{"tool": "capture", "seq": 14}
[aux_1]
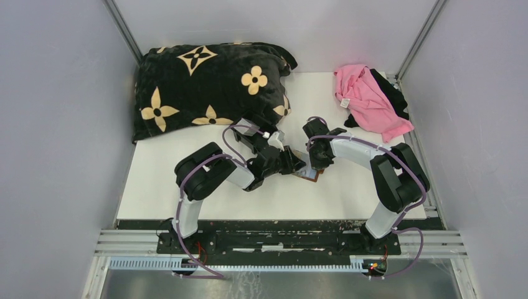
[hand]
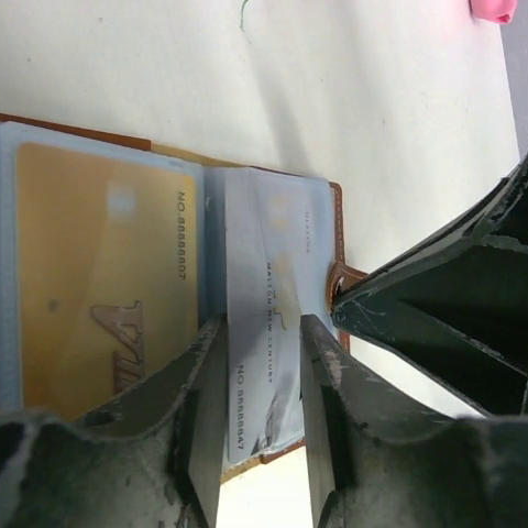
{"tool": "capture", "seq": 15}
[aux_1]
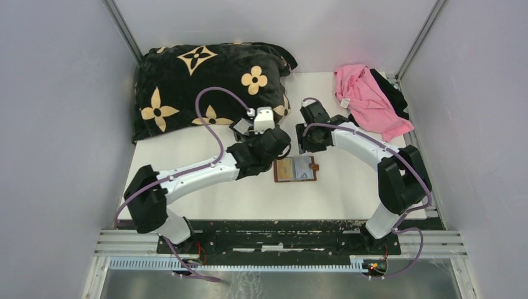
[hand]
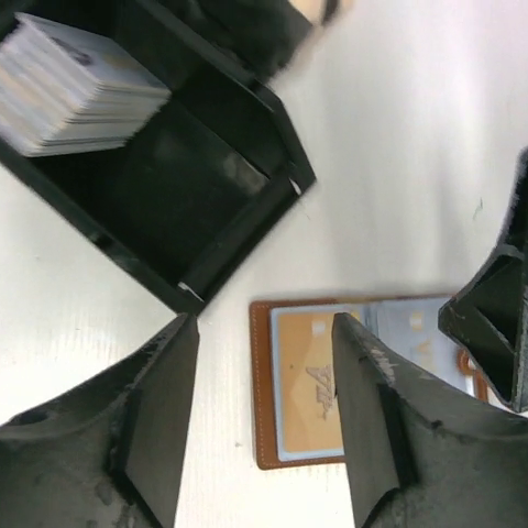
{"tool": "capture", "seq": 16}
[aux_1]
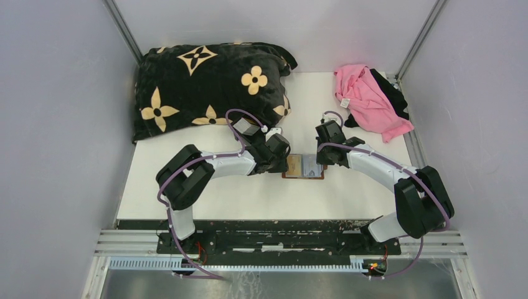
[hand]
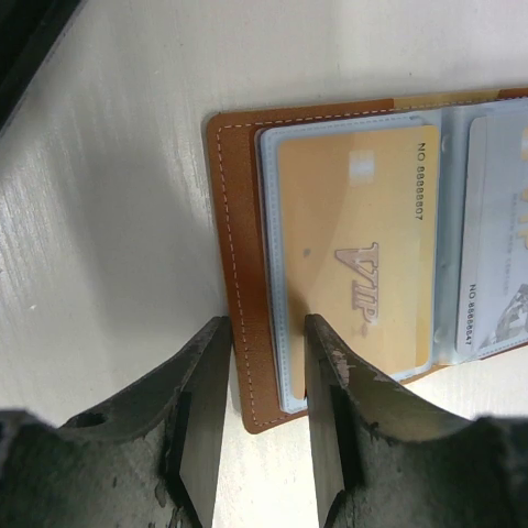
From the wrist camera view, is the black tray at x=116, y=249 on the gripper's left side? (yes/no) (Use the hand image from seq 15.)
yes
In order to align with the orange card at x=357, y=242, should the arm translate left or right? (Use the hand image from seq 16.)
right
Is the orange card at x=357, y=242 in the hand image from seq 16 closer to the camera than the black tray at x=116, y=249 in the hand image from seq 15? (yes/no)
yes
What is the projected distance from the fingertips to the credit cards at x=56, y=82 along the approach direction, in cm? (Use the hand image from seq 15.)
approx. 14.5 cm
